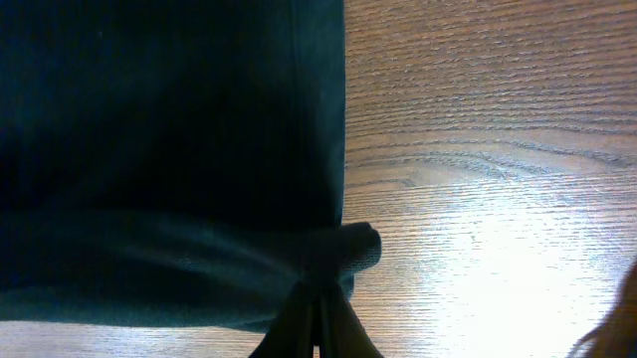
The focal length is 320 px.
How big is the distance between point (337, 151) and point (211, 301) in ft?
0.395

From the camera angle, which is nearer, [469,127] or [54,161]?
[469,127]

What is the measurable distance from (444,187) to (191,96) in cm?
13.5

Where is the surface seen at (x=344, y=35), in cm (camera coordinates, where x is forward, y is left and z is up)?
(14.6, -1.3, 6.5)

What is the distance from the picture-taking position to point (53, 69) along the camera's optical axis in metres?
0.170

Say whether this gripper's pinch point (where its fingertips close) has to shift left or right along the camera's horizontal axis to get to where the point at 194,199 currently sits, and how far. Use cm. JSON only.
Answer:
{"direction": "left", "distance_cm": 6.8}

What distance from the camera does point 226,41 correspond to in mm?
152

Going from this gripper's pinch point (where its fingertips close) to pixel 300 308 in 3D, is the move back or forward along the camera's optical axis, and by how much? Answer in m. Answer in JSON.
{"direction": "back", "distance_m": 0.022}

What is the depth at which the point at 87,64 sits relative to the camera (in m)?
0.167

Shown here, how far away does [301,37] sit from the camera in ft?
0.485

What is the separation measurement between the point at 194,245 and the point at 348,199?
9.3 cm

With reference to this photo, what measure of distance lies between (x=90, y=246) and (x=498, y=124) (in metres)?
0.240

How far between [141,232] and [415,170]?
159 mm

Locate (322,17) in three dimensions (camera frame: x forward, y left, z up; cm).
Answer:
(14.4, -0.3, 7.2)

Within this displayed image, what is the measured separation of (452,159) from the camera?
0.156 meters

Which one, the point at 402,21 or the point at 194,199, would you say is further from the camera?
the point at 194,199

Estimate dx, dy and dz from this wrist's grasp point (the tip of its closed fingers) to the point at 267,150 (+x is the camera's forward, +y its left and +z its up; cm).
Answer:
(7.2, 2.5, 4.9)

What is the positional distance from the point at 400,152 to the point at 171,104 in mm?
119

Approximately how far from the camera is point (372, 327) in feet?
0.638

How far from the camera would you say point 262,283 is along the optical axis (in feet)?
0.604

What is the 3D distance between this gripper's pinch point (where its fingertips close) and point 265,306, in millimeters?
106

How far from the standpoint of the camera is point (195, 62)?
0.158m

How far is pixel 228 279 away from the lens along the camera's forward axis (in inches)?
7.49

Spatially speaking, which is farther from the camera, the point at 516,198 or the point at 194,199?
the point at 194,199

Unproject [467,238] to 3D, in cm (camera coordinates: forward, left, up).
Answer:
(16.8, -7.9, -3.1)
